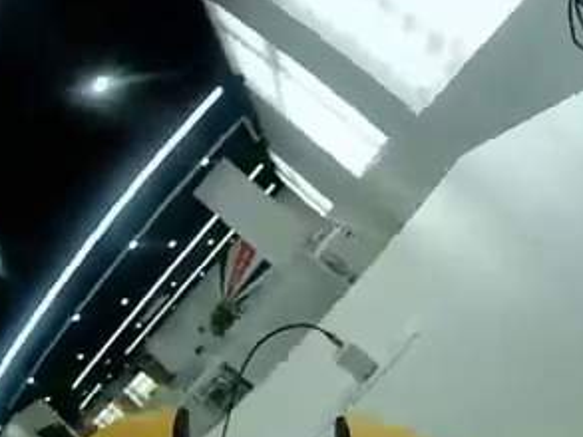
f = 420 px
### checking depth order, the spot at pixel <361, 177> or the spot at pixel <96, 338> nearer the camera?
The closer one is the spot at pixel <361, 177>.

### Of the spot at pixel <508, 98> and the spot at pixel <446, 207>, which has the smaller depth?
The spot at pixel <446, 207> is closest.

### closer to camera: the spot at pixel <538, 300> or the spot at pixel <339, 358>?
the spot at pixel <538, 300>

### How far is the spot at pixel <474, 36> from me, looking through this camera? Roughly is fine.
Around 1.3 meters.

